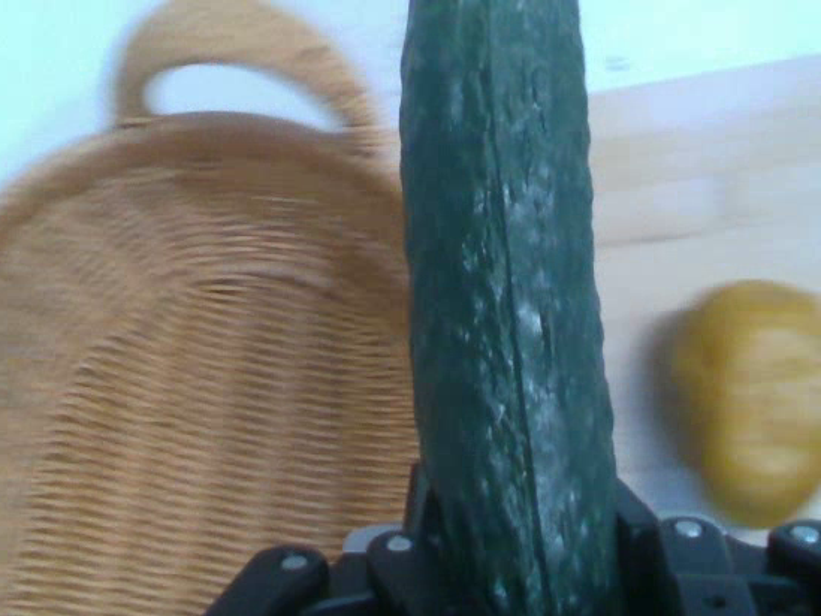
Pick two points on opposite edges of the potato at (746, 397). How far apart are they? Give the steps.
True size ≈ 9.1 cm
Opposite edges: (746, 281), (746, 524)
Apparent size = 524 − 281 = 243 px
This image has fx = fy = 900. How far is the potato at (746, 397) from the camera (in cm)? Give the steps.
Distance = focal length × true size / apparent size = 900 × 9.1 / 243 = 33.7 cm
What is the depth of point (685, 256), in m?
0.373
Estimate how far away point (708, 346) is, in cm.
34.1
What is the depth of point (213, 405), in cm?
39.4
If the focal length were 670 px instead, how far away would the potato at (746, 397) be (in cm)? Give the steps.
Distance = focal length × true size / apparent size = 670 × 9.1 / 243 = 25.1 cm
